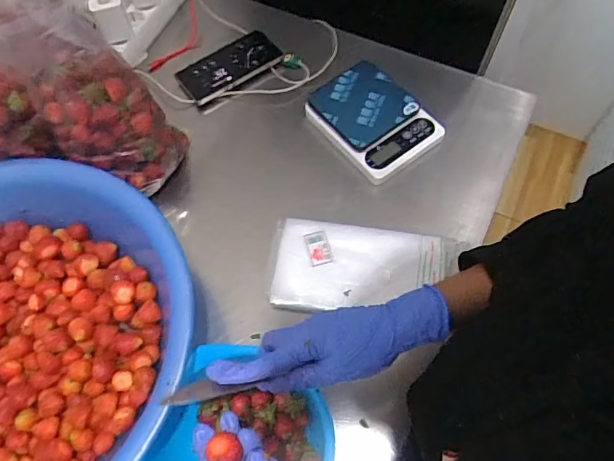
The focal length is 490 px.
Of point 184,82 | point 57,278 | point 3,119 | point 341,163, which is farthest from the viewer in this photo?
point 184,82

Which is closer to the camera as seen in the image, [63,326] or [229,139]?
[63,326]

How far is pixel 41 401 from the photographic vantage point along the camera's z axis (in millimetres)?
519

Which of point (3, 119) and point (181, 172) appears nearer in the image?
point (3, 119)

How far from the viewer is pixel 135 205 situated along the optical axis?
56.1cm

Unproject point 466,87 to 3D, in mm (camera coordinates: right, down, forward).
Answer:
(255, -229, 777)

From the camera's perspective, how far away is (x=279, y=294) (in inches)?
23.74

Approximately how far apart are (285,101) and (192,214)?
9.13 inches

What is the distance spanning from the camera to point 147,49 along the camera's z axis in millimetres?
831

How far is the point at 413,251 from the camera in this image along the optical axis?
0.623 meters

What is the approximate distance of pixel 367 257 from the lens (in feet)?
2.039

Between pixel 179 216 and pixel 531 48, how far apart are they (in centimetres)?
63.9

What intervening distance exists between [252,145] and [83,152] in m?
0.247

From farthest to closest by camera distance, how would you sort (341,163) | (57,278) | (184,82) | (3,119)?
(184,82), (341,163), (57,278), (3,119)

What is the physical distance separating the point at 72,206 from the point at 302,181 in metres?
0.305

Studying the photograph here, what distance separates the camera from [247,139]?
0.747 metres

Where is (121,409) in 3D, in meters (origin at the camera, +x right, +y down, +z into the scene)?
(-0.199, 0.192, 0.522)

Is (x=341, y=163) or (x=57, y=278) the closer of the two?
(x=57, y=278)

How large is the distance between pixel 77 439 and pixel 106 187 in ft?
0.902

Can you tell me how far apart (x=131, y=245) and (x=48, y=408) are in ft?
0.658

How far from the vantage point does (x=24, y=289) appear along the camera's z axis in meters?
0.588

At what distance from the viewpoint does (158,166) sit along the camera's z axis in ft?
2.116

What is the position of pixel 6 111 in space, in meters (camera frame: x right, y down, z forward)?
(-0.323, -0.128, 0.521)
